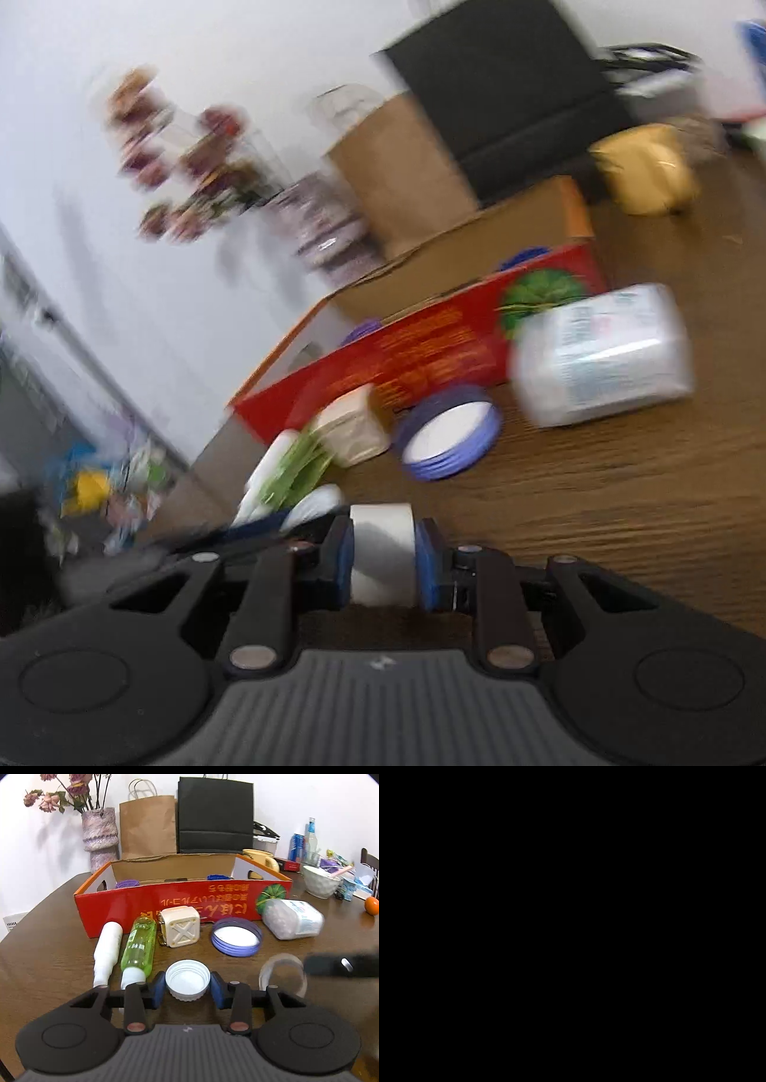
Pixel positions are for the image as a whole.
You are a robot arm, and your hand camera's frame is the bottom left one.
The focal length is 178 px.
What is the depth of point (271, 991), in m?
0.088
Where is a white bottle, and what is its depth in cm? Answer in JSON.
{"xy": [108, 947], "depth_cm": 17.8}
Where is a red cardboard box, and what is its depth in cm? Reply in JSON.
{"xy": [189, 892], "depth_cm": 21.9}
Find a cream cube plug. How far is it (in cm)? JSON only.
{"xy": [181, 927], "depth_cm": 20.3}
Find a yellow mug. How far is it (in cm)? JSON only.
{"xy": [258, 857], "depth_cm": 43.2}
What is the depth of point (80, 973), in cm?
17.6
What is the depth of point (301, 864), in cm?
56.0
